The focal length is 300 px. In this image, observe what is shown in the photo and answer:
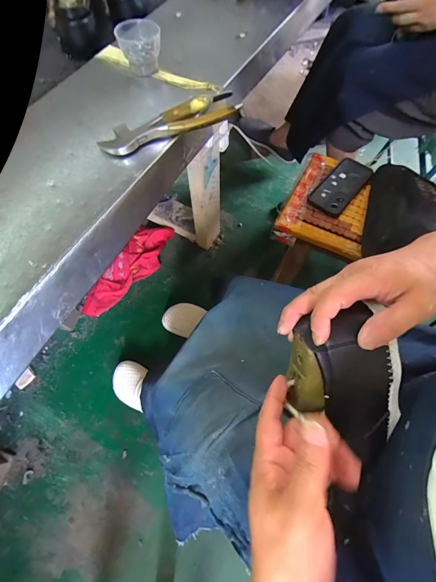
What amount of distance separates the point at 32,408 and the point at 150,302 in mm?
488

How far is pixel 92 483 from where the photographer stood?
839mm

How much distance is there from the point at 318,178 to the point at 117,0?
520 mm

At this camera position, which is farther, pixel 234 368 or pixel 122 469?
pixel 122 469

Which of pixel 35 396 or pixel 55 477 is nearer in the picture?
pixel 55 477

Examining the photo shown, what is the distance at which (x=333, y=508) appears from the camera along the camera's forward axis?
32.5cm

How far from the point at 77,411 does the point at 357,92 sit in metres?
1.206

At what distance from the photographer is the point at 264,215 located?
1.226 meters

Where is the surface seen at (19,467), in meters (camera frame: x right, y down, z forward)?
(-0.570, 0.507, 0.858)

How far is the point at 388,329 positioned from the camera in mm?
246

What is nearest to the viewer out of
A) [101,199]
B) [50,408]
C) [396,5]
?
[101,199]

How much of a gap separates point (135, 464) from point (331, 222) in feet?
2.743

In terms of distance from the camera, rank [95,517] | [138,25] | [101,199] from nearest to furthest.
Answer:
1. [101,199]
2. [138,25]
3. [95,517]

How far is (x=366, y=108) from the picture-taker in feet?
2.590

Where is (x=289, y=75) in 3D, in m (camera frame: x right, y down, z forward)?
(0.359, -1.078, 1.490)

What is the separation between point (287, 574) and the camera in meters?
0.191

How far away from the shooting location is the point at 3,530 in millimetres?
803

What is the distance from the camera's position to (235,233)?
47.87 inches

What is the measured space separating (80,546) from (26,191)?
3.021 ft

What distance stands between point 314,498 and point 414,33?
98.1cm

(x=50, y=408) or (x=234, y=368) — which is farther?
(x=50, y=408)

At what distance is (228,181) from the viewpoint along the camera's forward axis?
4.255 ft

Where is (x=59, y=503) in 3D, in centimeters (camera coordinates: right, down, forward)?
(-43.8, 58.9, 82.6)
